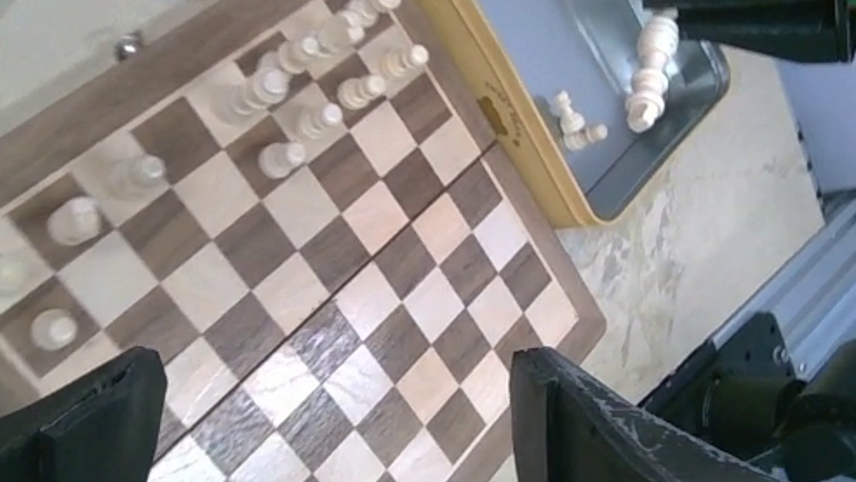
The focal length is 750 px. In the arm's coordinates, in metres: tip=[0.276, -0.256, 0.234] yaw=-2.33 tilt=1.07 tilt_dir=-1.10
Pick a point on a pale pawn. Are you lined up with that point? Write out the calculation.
Pale pawn: at (284, 157)
Going straight down, the gripper lands at: (106, 352)
Gap right in the image ~ 0.063 m
Gap up in the image ~ 0.089 m
Image right, in the arm's axes = (cos(yaw), sin(yaw)) = (cos(-2.33), sin(-2.33)) = (-0.688, -0.725)
Image up, in the arm's axes = (-sin(yaw), cos(yaw)) = (0.725, -0.688)
Move = gap right * image right + gap up * image up = 0.063 * (-0.688, -0.725) + 0.089 * (0.725, -0.688) = (0.021, -0.107) m
Target = tip + move = (0.276, -0.256) + (0.021, -0.107) = (0.297, -0.363) m
Length of the move = sqrt(0.021**2 + (-0.107)**2) = 0.109 m
Lined up (within 0.02 m)? 0.109 >= 0.02, so no
